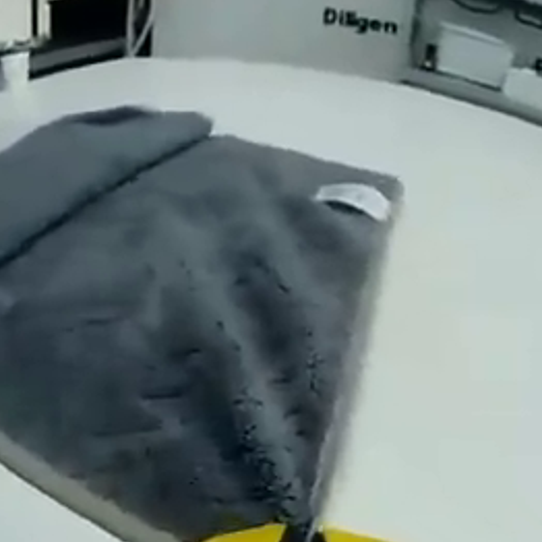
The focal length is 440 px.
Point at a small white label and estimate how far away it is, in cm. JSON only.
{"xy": [356, 199], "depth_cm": 28.9}
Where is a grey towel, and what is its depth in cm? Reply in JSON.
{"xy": [141, 311], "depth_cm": 18.3}
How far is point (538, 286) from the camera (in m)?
0.243
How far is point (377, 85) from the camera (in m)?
0.813
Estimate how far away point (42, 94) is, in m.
0.640
